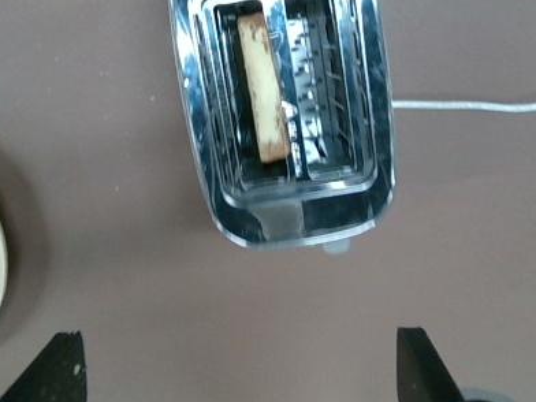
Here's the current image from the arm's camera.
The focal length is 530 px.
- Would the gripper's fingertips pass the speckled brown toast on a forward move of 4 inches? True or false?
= false
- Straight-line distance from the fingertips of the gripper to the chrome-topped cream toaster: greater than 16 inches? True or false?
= false
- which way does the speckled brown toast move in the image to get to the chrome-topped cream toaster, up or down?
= down
